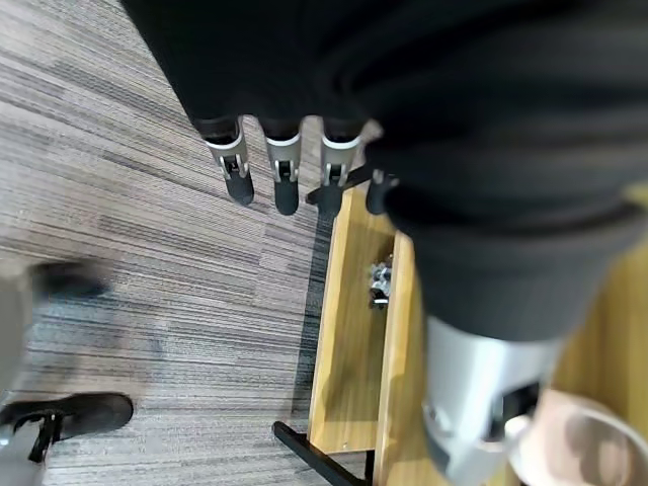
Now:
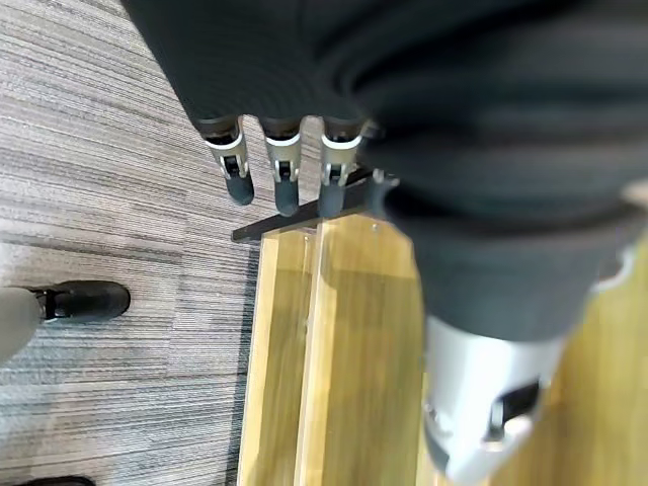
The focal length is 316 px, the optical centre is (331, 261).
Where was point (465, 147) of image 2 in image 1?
on the gripper
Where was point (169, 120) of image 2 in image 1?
hidden
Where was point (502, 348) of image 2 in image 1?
on the gripper
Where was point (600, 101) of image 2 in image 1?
on the gripper
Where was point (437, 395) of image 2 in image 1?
on the gripper
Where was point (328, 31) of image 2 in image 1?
on the gripper
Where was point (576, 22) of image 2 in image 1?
on the gripper
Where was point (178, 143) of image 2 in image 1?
hidden
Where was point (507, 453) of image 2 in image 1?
on the gripper
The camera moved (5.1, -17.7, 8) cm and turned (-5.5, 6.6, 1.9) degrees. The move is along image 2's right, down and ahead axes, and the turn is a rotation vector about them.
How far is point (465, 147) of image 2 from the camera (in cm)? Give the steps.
In image 1: it moves with the camera, so can't triangulate
Estimated depth: about 4.0 cm
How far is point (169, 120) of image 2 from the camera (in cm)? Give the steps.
In image 1: hidden, so can't triangulate
Estimated depth: about 59.1 cm
